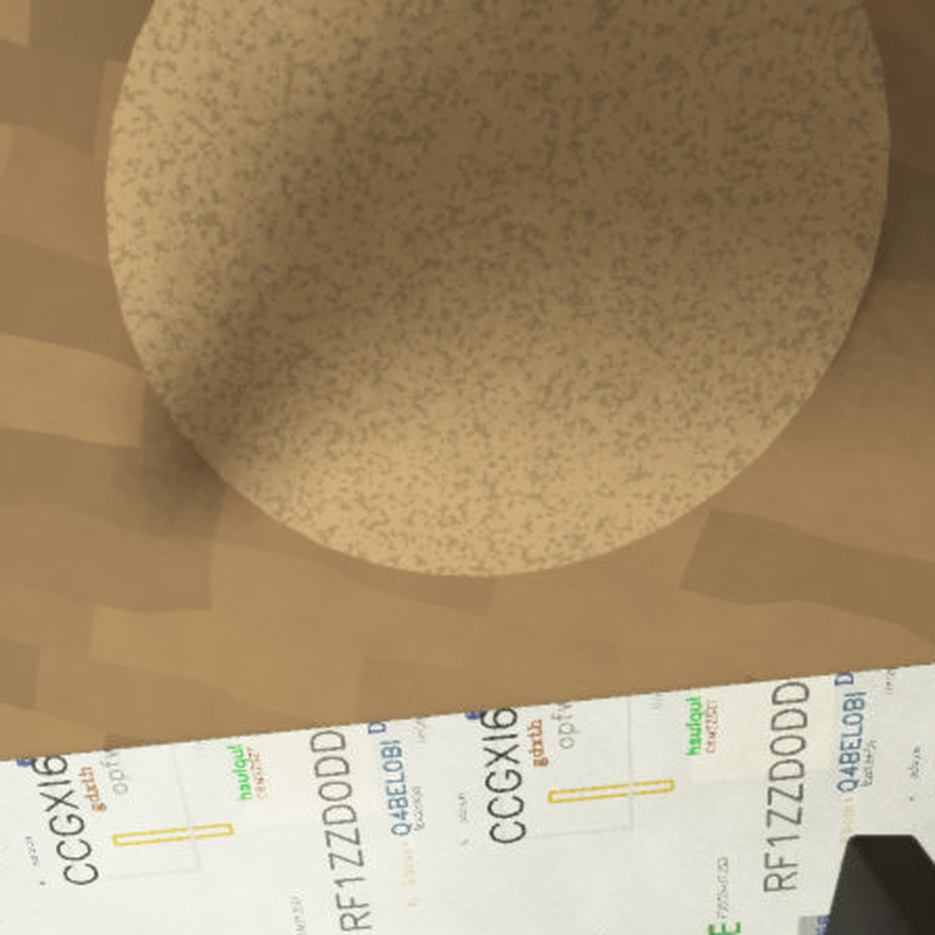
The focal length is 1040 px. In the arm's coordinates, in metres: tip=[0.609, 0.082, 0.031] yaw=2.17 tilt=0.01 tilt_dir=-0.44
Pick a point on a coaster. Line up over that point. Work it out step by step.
Coaster: at (492, 256)
Spot straight below the gripper: (326, 668)
Error right in the picture ≈ 0.019 m
Error up in the picture ≈ 0.056 m
Picture right, in the arm's axes = (cos(yaw), sin(yaw)) = (cos(2.17), sin(2.17)) = (-0.564, 0.826)
Picture up, in the arm's axes = (-sin(yaw), cos(yaw)) = (-0.826, -0.564)
Move = error right × picture right + error up × picture up = 0.019 × (-0.564, 0.826) + 0.056 × (-0.826, -0.564) = (-0.057, -0.016) m
Target = tip + move = (0.609, 0.082) + (-0.057, -0.016) = (0.552, 0.066) m
Distance to move = √((-0.057)² + (-0.016)²) = 0.059 m
Lined up to begin with (within 0.02 m)? 0.059 ≥ 0.02, so no
